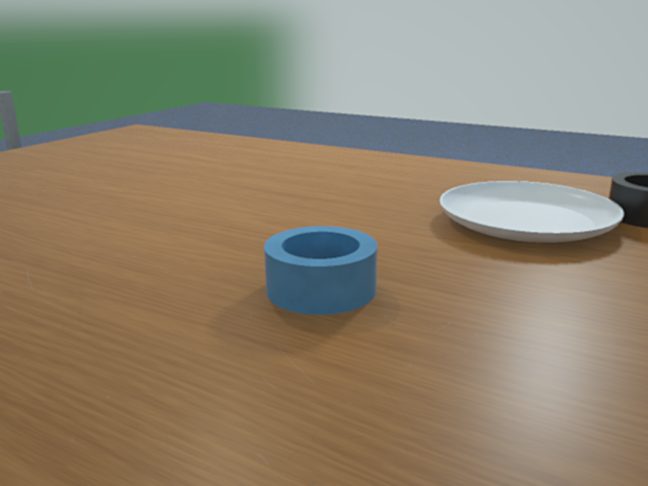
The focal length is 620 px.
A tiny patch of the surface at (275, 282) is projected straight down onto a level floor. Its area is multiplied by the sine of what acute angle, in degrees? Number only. 0
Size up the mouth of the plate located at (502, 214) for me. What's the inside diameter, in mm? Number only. 219
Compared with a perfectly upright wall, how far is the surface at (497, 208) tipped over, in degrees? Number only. 90
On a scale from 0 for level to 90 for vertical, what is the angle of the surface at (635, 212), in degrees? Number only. 90
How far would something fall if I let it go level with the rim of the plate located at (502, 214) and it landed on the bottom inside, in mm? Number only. 22
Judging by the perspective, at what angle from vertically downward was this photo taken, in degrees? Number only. 69
